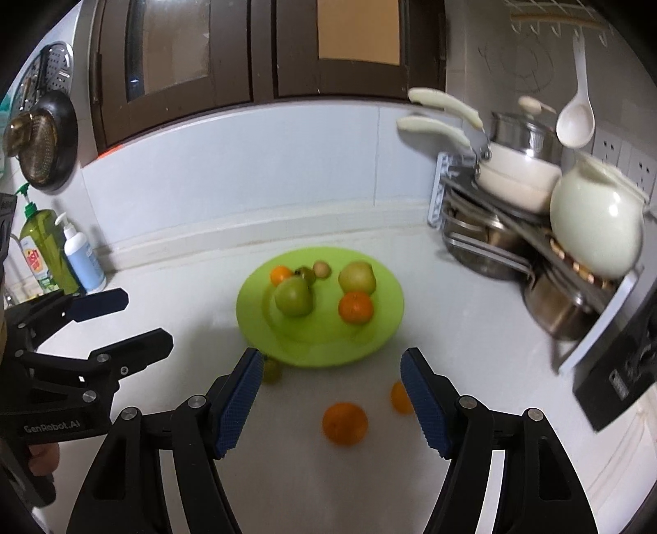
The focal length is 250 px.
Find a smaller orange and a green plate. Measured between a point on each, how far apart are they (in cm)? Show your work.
Smaller orange: pixel (354, 308), depth: about 29.5 cm
Green plate: pixel (315, 340), depth: about 29.3 cm
Difference across the image: about 5.9 cm
Depth difference = 29.5 - 29.3 = 0.2 cm
Distance = sqrt(difference across the image^2 + depth difference^2) = sqrt(5.9^2 + 0.2^2) = 5.9 cm
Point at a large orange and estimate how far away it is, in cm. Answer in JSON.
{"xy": [345, 420], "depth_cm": 19.1}
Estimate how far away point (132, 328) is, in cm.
30.4
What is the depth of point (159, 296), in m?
0.359
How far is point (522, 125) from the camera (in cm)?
24.6
